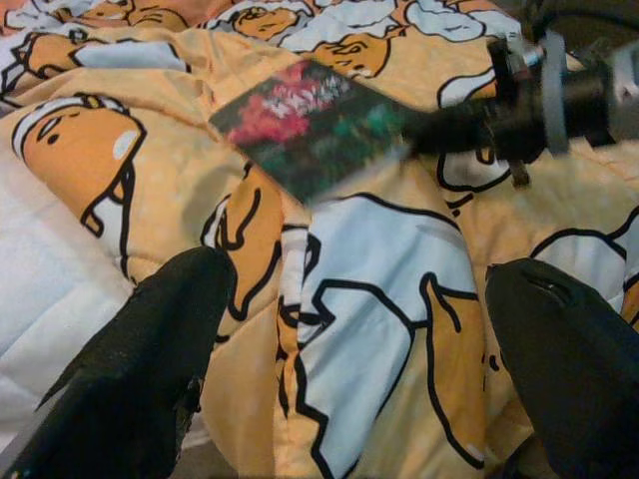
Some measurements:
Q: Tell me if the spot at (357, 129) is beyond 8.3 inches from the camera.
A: yes
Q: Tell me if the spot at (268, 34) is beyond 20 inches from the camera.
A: yes
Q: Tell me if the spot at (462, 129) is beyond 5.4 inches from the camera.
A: yes
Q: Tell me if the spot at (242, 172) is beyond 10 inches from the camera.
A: yes
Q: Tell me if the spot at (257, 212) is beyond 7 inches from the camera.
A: yes
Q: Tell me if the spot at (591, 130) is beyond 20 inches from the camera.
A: no
